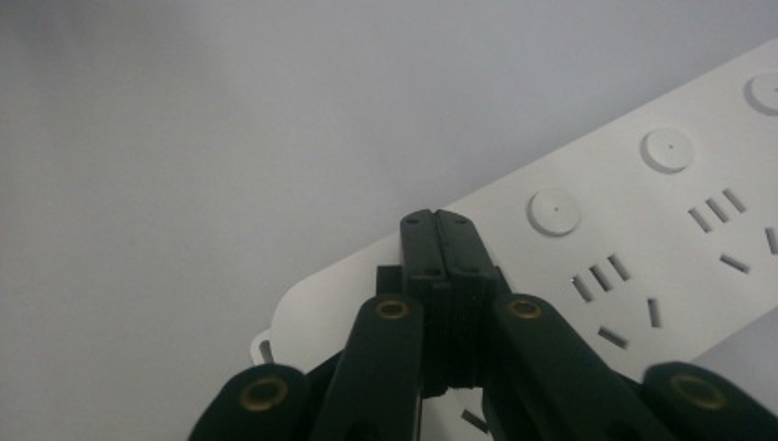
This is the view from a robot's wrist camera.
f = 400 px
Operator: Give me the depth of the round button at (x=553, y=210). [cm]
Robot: 11.2 cm
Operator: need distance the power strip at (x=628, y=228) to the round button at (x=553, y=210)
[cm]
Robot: 2.2 cm
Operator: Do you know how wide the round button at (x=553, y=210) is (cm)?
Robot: 1.4 cm
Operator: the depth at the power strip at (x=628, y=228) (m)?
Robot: 0.111 m
